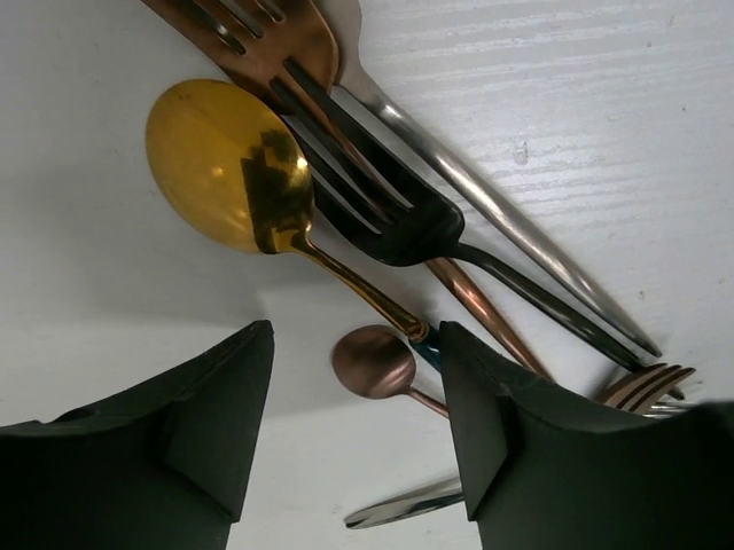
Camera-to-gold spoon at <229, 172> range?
4.3 inches

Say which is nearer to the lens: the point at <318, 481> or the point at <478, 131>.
The point at <478, 131>

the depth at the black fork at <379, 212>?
4.5 inches

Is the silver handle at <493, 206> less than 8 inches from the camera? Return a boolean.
True

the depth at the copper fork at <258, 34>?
3.8 inches

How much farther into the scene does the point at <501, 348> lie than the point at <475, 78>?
2.3 inches

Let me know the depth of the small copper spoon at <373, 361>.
6.4 inches

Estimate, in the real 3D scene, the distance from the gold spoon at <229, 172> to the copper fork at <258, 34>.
1.2 inches

